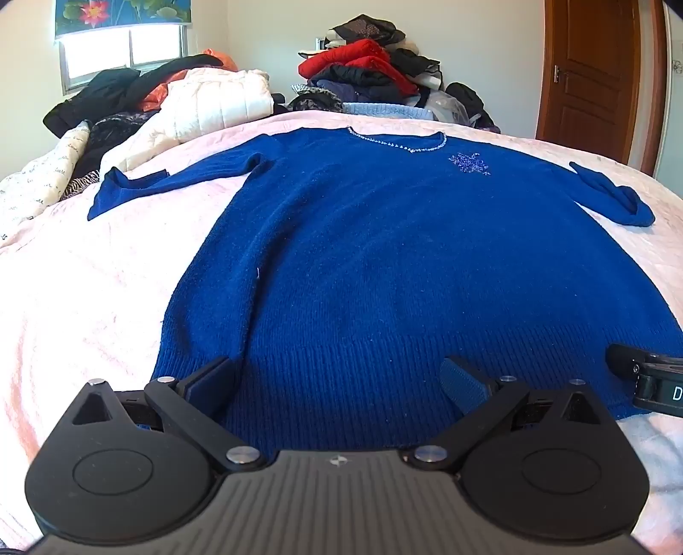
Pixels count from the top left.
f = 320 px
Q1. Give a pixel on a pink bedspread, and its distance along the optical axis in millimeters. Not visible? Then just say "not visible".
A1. (86, 299), 184 millimeters

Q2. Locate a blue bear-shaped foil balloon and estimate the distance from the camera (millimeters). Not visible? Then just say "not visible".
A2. not visible

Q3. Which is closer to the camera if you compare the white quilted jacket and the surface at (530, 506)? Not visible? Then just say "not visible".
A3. the surface at (530, 506)

